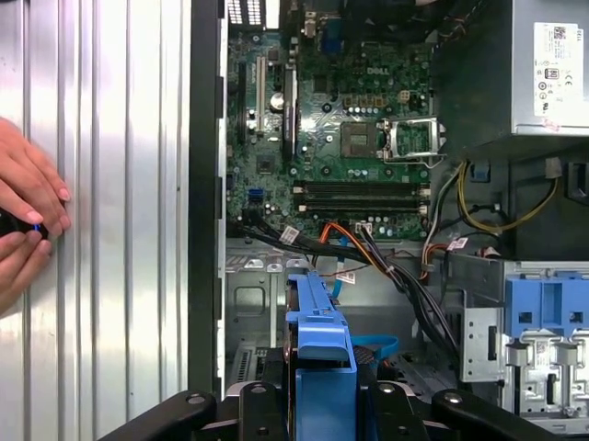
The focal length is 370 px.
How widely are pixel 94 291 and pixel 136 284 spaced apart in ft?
0.167

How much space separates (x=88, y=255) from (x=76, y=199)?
0.069 m

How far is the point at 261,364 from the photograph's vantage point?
385 mm

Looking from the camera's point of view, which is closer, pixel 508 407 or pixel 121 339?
pixel 508 407

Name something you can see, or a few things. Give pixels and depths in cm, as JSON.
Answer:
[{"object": "disk", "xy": [321, 341], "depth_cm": 13.4}]

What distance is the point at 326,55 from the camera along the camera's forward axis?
0.431 meters

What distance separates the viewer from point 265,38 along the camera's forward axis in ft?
1.401

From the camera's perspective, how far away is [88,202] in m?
0.436

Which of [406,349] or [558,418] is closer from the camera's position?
[558,418]

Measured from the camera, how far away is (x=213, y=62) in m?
0.269

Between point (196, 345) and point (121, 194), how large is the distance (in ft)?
0.820

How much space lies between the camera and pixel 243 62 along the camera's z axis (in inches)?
16.65

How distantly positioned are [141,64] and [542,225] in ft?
1.617

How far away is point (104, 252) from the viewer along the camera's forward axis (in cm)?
43.6

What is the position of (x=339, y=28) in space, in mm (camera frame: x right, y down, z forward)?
(50, -212, 390)

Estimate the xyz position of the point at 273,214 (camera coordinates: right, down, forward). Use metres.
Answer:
(-0.021, -0.012, 0.426)

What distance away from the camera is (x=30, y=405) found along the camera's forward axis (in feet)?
1.413

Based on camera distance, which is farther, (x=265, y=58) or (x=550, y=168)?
(x=265, y=58)
